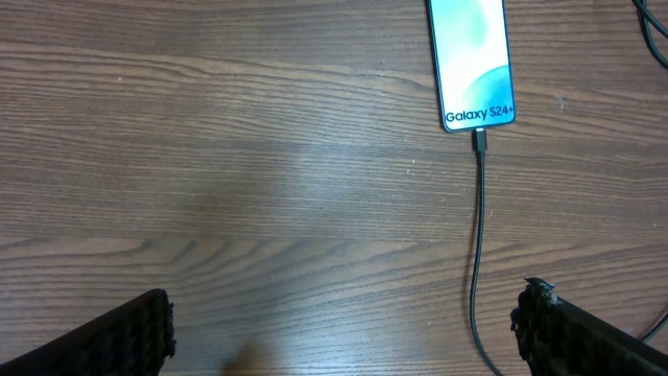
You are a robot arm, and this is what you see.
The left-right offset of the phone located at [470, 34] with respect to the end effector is 130mm to the right.
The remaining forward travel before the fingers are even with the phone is 285mm.
